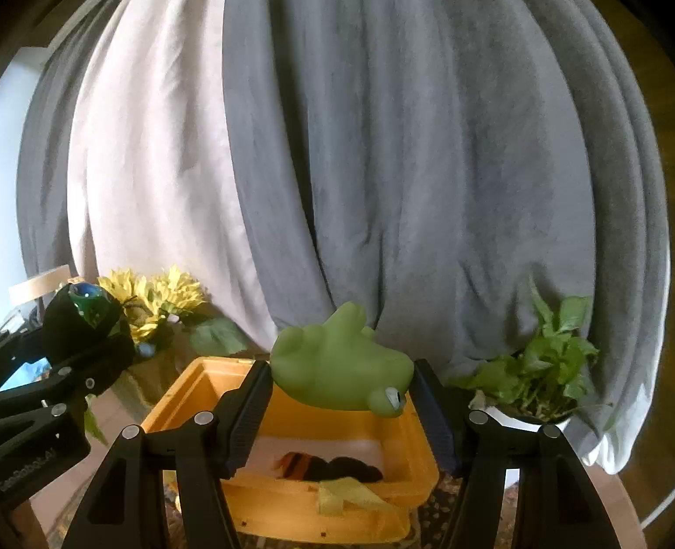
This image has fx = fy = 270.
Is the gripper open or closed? Partly open, around a green object
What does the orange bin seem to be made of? It seems to be made of plastic.
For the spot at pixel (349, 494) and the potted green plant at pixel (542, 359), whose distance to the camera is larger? The potted green plant.
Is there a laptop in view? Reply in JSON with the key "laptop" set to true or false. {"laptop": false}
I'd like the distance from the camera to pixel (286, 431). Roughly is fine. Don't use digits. Thirty-six centimetres.
